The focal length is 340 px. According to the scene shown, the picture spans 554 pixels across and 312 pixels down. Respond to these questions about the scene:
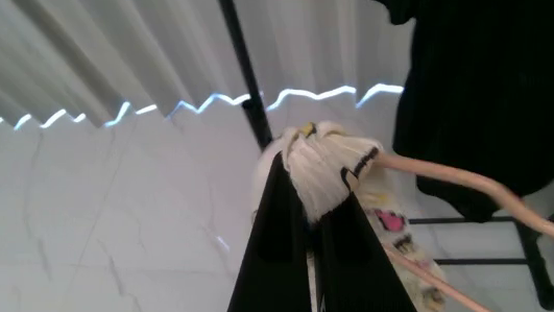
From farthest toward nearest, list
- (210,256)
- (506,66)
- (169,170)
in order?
(169,170) > (210,256) > (506,66)

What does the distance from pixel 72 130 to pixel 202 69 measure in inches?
31.58

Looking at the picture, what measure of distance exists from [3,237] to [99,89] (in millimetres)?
800

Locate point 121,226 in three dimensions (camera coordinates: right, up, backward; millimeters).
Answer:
(-657, -301, -1403)

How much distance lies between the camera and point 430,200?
1228 mm

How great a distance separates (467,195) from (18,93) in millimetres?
2013

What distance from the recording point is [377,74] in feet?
5.008

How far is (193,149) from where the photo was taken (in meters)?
1.547

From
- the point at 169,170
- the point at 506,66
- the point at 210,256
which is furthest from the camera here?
the point at 169,170

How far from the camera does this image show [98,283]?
1284mm

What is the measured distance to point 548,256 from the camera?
41.33 inches

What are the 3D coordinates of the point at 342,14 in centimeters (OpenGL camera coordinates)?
(24.2, 52.1, -125.4)

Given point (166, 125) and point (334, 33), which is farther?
point (166, 125)

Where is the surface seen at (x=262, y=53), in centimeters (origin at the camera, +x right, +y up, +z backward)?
(-6.0, 42.1, -140.5)

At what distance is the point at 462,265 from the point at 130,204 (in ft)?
4.276

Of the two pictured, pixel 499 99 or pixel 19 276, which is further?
pixel 19 276

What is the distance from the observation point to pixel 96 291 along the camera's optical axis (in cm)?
126.7

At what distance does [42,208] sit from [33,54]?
686 mm

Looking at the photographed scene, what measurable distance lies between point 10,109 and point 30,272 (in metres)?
0.943

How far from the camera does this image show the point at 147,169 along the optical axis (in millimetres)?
1537

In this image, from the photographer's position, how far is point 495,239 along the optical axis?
3.643 feet

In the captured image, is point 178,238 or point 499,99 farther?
point 178,238

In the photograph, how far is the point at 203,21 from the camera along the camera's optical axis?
1.318 m
